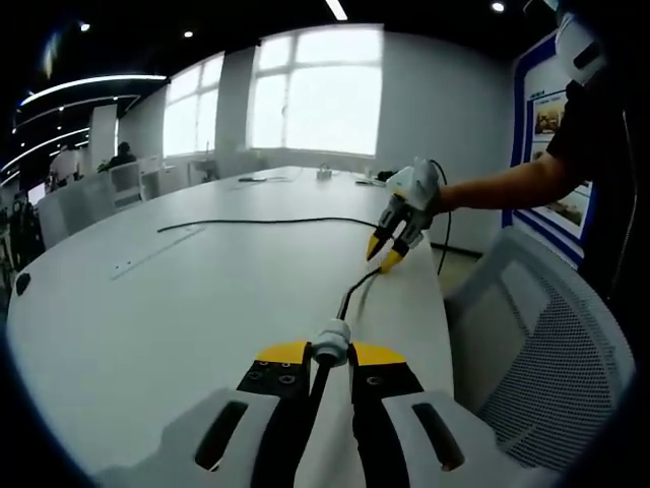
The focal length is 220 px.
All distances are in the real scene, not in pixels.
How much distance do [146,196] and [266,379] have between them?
347.6 centimetres

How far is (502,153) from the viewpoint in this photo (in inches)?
63.52

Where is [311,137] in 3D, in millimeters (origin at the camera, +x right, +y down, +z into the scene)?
(-215, -1318, 2381)

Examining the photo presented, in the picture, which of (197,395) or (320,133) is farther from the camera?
(320,133)

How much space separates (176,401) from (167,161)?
15.117ft

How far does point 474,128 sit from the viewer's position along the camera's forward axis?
1.64 m

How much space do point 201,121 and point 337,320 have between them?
3914 mm

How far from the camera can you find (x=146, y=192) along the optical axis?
2.22 metres

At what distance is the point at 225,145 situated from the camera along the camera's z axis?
2.65 meters

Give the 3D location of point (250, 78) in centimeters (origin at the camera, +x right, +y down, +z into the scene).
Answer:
(-108.2, -230.5, 215.5)

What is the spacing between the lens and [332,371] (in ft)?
0.67

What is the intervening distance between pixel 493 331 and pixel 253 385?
281mm

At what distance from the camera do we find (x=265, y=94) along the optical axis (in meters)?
2.28

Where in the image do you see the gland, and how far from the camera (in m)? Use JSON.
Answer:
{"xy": [330, 343], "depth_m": 0.115}

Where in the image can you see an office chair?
(548,356)

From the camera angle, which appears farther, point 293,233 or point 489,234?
point 489,234

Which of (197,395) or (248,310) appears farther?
(248,310)

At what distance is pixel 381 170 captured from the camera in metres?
2.23

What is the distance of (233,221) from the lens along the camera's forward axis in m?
0.56
